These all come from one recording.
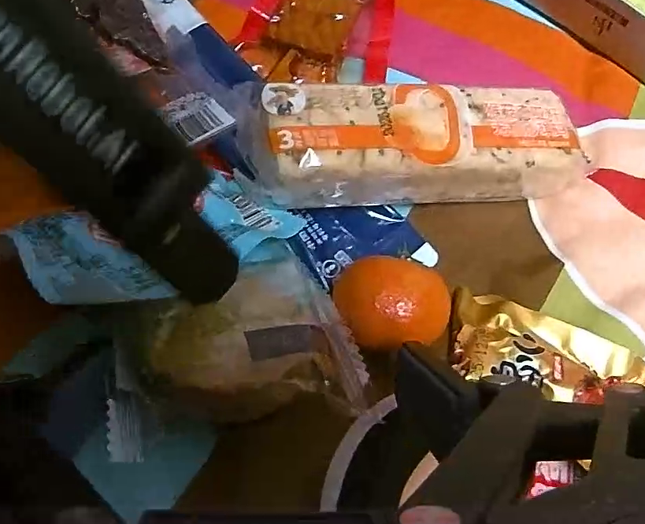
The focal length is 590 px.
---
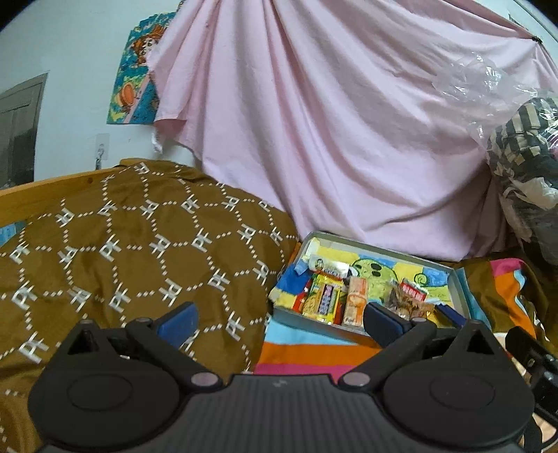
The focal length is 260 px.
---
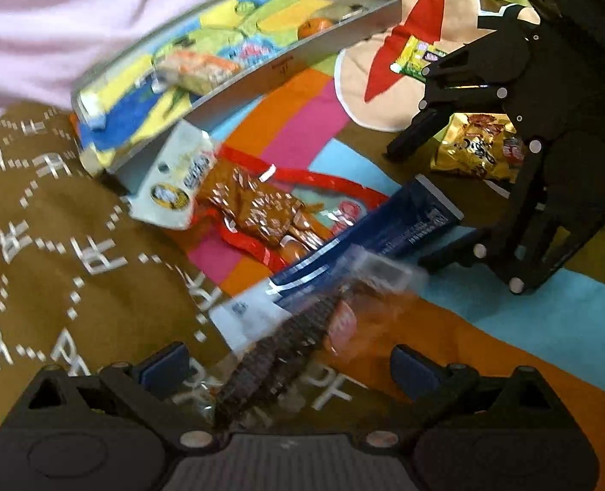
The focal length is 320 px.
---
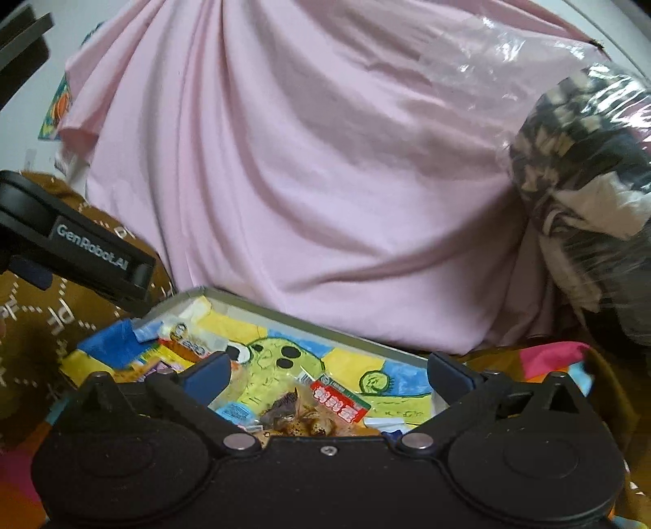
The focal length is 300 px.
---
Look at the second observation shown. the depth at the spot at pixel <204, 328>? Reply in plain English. Around 11.6 inches.
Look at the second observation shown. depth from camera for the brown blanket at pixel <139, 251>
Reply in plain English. 12.8 inches.
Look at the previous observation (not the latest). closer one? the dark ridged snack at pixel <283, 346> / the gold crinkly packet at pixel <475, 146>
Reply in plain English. The dark ridged snack is closest.
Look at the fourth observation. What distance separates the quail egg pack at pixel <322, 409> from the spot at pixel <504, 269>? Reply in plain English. Around 15.1 inches, point to point.
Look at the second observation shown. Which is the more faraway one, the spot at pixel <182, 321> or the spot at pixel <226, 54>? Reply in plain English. The spot at pixel <226, 54>, it's more distant.
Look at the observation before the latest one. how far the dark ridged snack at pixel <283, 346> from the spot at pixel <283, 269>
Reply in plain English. Around 2.0 inches, point to point.
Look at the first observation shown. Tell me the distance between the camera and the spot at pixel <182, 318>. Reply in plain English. Maybe 5.8 inches.
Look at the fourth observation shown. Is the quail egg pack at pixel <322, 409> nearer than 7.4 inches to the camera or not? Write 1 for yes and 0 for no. 0
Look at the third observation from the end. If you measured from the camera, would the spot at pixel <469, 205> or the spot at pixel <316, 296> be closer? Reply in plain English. The spot at pixel <316, 296> is closest.
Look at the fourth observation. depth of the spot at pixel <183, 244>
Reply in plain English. Roughly 15.5 inches from the viewpoint.
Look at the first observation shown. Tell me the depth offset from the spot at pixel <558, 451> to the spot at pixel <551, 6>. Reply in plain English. About 6.8 inches further away.
